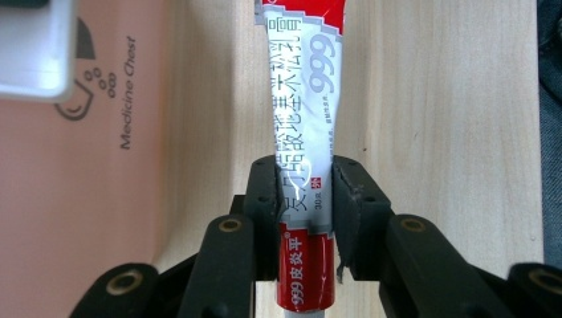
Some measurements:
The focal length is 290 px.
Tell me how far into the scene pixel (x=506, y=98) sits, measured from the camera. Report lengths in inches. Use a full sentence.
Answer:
The range from the camera to pixel (x=506, y=98) is 5.8 in.
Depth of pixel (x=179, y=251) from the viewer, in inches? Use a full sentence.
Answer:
From where the picture was taken, pixel (x=179, y=251) is about 6.7 in away.
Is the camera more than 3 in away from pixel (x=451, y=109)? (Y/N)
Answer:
Y.
